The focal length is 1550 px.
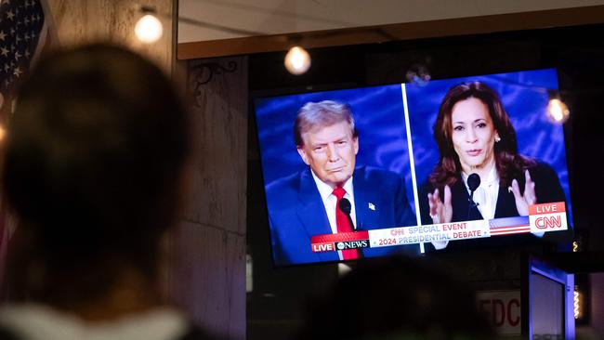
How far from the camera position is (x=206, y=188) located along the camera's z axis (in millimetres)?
8287

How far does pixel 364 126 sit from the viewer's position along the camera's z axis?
28.6 feet

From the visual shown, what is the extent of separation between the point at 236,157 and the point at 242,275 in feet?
2.17

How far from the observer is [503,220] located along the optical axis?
334 inches

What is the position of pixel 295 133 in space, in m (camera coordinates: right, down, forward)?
(-0.03, -0.21, 8.87)

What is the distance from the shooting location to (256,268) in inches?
484

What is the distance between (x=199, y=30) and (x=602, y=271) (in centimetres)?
469

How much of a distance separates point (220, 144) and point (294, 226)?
0.73 m

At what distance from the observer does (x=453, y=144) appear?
855cm

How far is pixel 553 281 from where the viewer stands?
9.58m

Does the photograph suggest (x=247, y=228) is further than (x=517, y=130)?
Yes

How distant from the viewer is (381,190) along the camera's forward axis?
8.74 metres

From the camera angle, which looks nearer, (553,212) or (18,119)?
(18,119)

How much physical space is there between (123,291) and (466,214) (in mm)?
7453

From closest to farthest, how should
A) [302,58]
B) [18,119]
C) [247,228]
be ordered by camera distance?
[18,119]
[302,58]
[247,228]

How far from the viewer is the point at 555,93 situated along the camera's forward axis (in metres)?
8.33

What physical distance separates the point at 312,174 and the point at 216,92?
748 millimetres

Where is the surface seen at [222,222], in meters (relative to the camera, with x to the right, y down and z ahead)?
(-0.43, 0.28, 8.38)

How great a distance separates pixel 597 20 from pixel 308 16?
134cm

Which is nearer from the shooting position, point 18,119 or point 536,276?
point 18,119

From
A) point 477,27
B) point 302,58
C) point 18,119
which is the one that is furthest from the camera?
point 302,58

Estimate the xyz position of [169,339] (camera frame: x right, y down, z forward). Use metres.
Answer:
(-0.10, 0.12, 1.14)

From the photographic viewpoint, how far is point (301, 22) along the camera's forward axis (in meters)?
7.24
